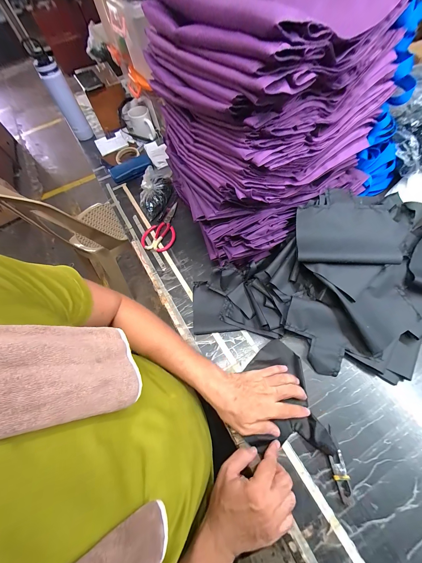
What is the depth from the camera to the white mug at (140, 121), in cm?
86.2
